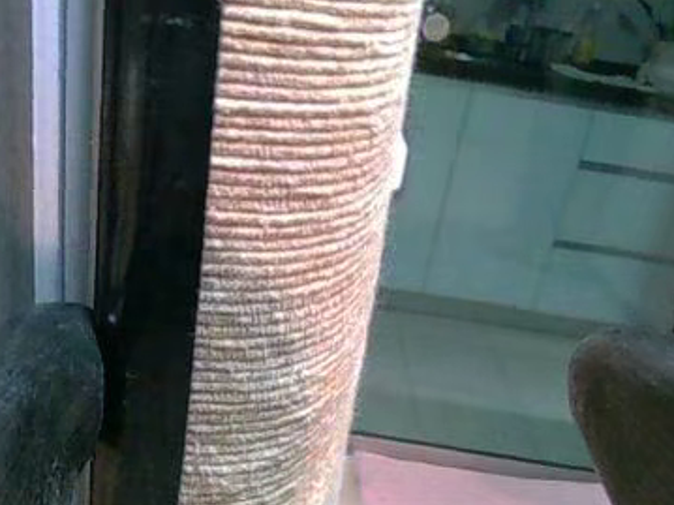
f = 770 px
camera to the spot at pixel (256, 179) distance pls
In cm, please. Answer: Somewhere near 8.5 centimetres.
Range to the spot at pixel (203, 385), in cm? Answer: 9.5 centimetres or so.
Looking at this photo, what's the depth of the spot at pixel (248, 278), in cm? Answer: Approximately 9.0 centimetres.
